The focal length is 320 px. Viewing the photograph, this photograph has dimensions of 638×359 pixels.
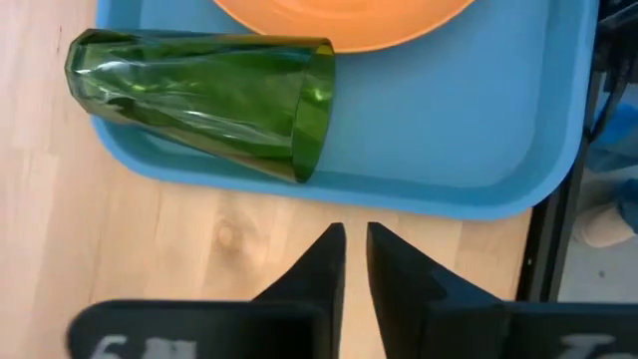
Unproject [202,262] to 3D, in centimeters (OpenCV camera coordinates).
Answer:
(-9.7, 6.5, 26.2)

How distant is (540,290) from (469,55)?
7.57 inches

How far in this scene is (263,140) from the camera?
0.190 meters

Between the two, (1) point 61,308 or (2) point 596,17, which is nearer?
(2) point 596,17

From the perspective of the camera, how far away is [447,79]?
0.255 metres

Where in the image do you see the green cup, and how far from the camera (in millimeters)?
(200, 95), 192 millimeters

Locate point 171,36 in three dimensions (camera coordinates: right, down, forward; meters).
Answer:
(-0.093, -0.092, 0.200)

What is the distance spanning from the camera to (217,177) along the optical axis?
0.808 ft

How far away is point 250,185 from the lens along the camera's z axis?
24.6cm

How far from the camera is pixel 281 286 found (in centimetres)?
6.4

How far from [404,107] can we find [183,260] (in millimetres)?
217

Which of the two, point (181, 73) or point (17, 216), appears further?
point (17, 216)

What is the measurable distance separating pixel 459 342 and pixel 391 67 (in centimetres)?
24.3

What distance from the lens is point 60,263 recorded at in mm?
268

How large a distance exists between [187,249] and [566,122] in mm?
304

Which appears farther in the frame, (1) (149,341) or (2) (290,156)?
(2) (290,156)

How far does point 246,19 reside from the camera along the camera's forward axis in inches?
9.72

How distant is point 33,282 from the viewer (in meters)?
0.268
